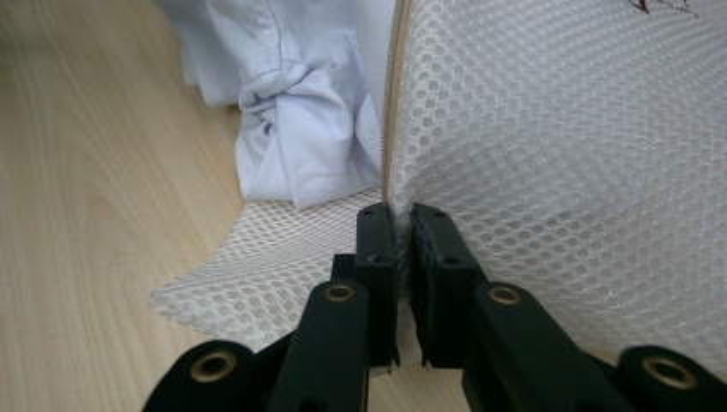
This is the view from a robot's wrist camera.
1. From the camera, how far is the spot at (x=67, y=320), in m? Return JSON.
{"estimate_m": 0.158}
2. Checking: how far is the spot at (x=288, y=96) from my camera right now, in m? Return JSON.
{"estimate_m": 0.149}
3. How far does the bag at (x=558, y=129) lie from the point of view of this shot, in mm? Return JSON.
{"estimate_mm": 119}
